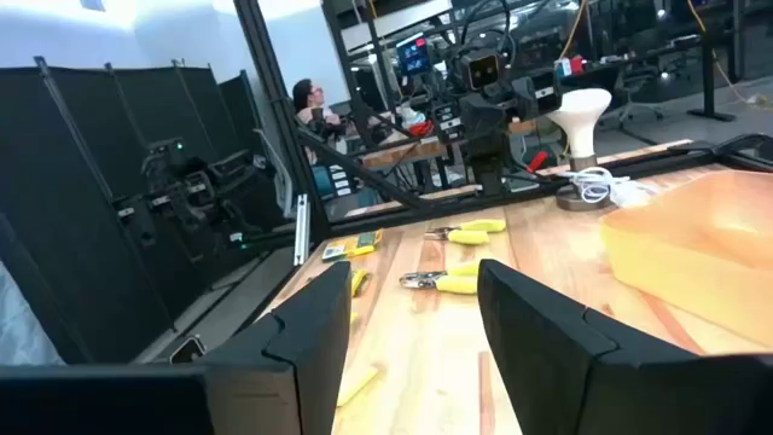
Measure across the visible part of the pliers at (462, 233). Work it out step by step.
Actual size ≈ 13.0 cm
Endpoints: (427, 238), (503, 229)
Apparent size = √((503 - 427)² + (238 - 229)²) = 77 px
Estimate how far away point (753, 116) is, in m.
3.287
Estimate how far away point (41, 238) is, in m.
1.908
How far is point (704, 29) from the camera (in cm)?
371.7
